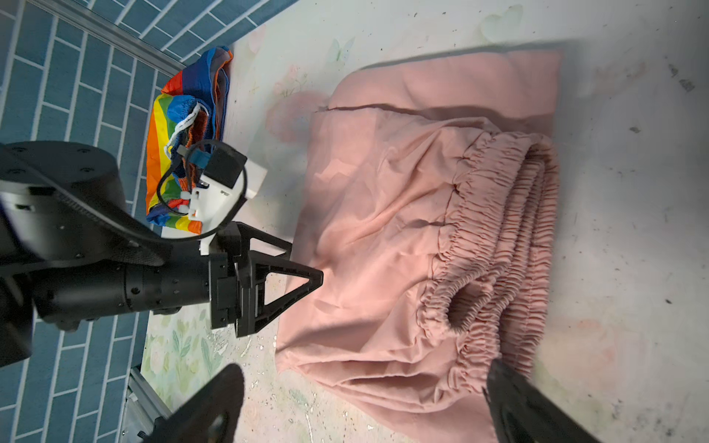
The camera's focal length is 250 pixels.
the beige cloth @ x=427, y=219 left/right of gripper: right
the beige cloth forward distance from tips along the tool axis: 11.6 cm
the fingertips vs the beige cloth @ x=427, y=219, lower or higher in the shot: lower
